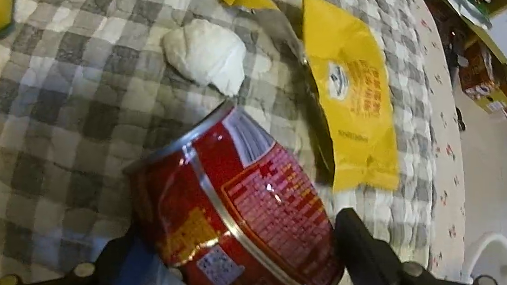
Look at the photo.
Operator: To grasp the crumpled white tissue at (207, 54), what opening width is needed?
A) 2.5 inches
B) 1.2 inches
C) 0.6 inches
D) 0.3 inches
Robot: B) 1.2 inches
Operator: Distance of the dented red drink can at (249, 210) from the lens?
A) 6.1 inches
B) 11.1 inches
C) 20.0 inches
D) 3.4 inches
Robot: D) 3.4 inches
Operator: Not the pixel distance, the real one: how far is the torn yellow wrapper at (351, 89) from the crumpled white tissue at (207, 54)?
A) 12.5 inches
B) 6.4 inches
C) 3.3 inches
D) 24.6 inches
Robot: C) 3.3 inches
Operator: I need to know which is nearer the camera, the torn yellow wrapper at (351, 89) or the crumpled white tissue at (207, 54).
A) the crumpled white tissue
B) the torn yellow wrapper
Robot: A) the crumpled white tissue
